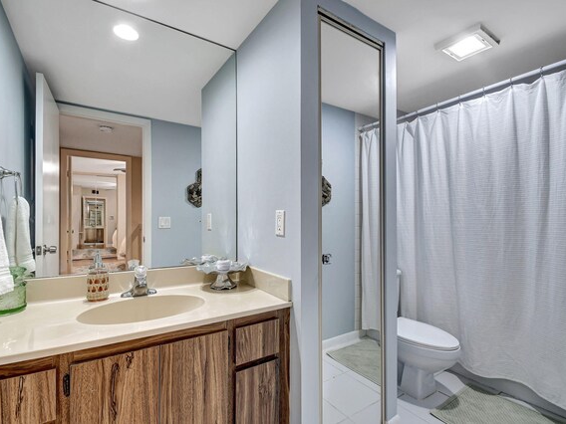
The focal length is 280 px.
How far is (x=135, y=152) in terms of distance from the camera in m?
1.49

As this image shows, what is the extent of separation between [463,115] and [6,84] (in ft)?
9.05

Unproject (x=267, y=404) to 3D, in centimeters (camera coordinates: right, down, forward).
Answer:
(-7, 84, 120)

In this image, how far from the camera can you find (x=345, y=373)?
145 centimetres

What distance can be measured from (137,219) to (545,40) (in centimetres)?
263

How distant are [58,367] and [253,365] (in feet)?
2.25

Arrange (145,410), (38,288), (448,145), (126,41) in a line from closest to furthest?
(145,410)
(38,288)
(126,41)
(448,145)

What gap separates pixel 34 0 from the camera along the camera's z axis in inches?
46.2

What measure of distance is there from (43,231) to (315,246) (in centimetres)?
126

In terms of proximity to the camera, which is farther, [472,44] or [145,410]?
[472,44]

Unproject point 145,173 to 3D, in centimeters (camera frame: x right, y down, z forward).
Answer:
(-76, -21, 151)

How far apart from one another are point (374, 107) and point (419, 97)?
1.16 meters

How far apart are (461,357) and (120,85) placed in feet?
9.61

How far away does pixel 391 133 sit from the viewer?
5.43ft

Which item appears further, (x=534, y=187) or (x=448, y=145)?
(x=448, y=145)

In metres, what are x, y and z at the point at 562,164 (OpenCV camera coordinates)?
(1.68, -0.29, 1.73)

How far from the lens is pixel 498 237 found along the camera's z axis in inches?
78.4

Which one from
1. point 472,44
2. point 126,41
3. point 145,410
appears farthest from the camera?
point 472,44

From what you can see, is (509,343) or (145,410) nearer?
(145,410)

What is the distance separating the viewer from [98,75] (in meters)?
1.38

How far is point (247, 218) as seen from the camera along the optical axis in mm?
1606

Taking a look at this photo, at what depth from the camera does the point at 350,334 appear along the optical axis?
1543 mm

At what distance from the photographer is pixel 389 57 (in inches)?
64.2
